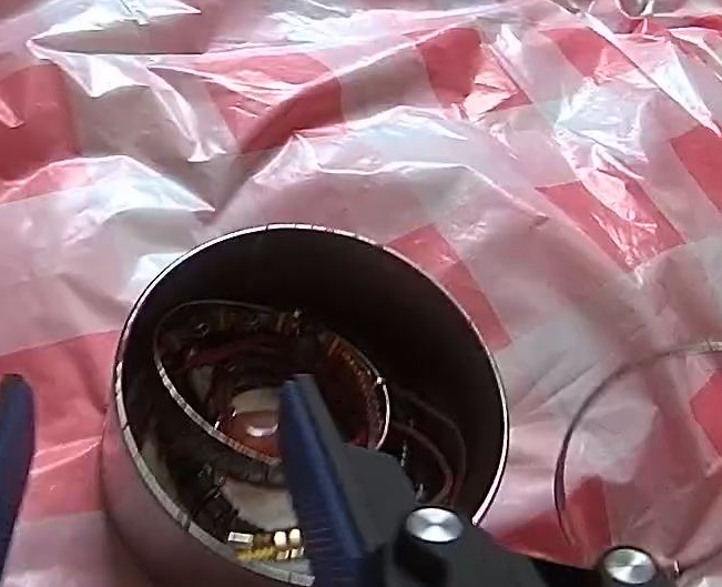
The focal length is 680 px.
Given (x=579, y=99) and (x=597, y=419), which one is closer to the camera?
(x=597, y=419)

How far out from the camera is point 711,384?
0.833 ft

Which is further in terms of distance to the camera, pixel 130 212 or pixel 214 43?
pixel 214 43

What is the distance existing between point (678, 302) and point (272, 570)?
8.01 inches

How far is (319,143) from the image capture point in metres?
0.27

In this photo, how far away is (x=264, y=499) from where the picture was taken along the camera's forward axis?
168mm

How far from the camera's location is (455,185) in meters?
0.27

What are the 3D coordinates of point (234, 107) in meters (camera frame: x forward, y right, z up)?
(0.258, -0.048, 0.073)

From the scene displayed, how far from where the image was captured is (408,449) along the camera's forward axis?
192mm

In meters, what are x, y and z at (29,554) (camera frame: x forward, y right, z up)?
(0.147, -0.077, -0.067)

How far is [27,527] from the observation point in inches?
5.93

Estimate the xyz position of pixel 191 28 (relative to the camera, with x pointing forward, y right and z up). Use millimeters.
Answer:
(272, -69, 114)

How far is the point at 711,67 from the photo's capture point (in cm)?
41.7

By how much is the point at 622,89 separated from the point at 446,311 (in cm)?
24.4

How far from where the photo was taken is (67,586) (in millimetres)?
146

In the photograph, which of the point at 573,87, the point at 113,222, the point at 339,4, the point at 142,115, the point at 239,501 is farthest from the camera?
the point at 573,87

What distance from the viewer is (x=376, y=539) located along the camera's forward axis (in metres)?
0.08

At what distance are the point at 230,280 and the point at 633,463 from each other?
156 mm

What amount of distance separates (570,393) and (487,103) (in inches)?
6.05

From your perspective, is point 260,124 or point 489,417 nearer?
point 489,417

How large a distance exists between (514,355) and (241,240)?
0.11m

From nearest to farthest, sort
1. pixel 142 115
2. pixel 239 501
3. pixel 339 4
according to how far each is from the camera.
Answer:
pixel 239 501 < pixel 142 115 < pixel 339 4

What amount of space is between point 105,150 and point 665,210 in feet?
0.80
